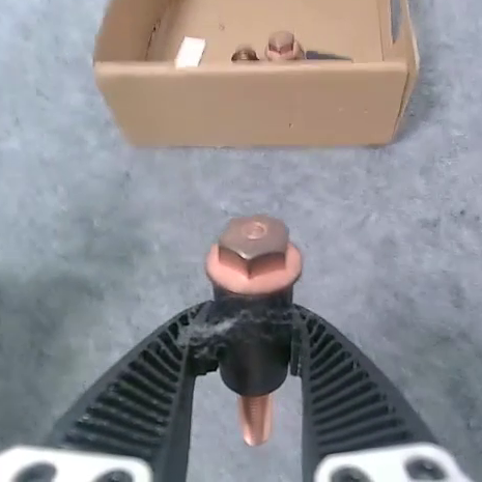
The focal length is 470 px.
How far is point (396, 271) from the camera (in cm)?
27.7
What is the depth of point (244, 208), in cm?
30.4
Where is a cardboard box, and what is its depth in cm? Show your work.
Location: (247, 104)
Edge pixels: (94, 65), (419, 65)
Size in the image = 419 − 94 = 325 px
Actual size ≈ 18.9 cm
Distance from the camera = focal length × actual size ÷ size in the image = 470 × 18.9 ÷ 325 = 27.3 cm
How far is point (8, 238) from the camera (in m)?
0.304
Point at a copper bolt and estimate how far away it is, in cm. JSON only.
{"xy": [253, 256], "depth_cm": 10.9}
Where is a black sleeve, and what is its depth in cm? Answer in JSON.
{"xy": [247, 362], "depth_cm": 11.9}
